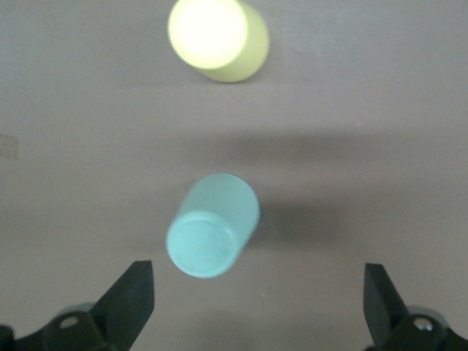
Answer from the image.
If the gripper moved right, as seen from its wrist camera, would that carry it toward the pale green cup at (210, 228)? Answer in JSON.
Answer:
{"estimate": "no"}
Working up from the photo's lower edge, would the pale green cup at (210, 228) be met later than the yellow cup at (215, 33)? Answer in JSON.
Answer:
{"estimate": "no"}
